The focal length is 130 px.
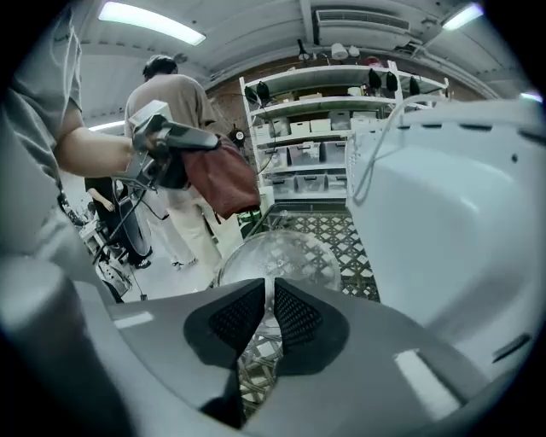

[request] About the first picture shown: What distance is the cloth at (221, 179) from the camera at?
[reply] ~17.1cm
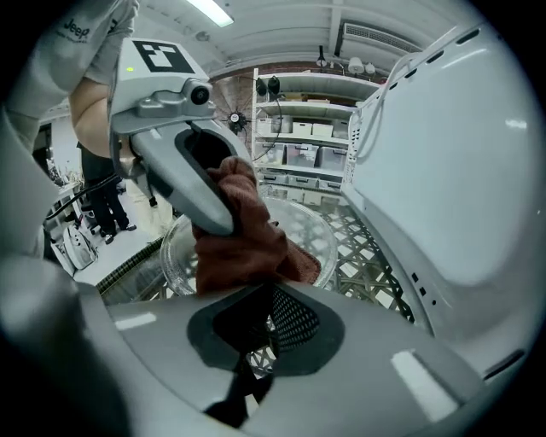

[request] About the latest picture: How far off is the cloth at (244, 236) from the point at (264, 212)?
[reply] ~2.4cm
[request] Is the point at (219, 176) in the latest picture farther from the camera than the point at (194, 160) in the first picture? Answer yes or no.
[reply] no
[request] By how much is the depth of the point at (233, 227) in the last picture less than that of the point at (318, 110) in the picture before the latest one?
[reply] 135.1cm
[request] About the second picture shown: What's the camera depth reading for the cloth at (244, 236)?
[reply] ~10.1cm
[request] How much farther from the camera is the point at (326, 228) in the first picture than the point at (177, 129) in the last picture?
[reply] 28.4cm
